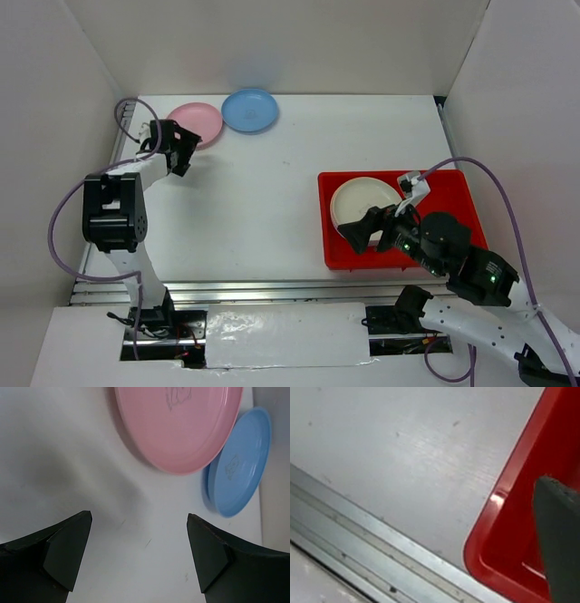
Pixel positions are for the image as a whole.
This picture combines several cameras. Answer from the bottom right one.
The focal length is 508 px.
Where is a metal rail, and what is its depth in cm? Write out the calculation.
Position in the image: (306, 505)
Endpoints: (329, 568), (368, 512)
Span in pixels = sqrt((368 - 329)**2 + (568 - 512)**2) = 68 px
Actual span ~ 6.3 cm
Distance from the camera = focal length * actual span / span in pixels = 508 * 6.3 / 68 = 47.1 cm
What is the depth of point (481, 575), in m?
0.325
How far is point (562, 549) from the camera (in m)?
0.121
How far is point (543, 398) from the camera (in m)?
0.350
